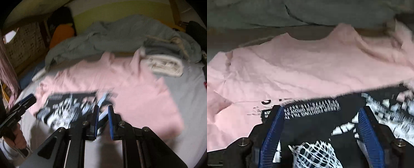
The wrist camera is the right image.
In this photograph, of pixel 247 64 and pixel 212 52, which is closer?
pixel 247 64

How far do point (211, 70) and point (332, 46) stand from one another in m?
0.267

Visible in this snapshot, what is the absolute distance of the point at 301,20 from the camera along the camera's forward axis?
1.829 ft

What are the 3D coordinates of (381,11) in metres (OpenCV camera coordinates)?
(0.253, -0.254, 0.527)

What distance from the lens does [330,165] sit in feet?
0.457

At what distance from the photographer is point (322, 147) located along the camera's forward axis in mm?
156

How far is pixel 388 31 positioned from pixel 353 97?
1.168 ft

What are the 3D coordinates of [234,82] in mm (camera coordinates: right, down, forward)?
(-126, 1, 262)

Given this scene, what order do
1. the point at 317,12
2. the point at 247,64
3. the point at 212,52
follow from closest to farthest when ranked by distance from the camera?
the point at 247,64
the point at 212,52
the point at 317,12

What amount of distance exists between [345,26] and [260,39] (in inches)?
9.56

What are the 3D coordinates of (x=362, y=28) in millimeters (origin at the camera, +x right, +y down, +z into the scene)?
(176, -184, 531)

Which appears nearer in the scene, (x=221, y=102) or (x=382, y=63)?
(x=221, y=102)

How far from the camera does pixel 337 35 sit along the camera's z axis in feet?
1.315

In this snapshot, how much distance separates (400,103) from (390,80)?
0.073m

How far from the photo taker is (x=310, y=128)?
17.5 cm

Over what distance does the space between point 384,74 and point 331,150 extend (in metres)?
0.190

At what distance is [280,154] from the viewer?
150 millimetres

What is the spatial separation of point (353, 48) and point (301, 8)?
0.278m

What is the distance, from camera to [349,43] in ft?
1.252

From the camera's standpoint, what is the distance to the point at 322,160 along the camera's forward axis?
14.4 cm

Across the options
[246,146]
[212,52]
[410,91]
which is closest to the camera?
[246,146]

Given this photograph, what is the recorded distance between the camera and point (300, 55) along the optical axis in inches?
13.79
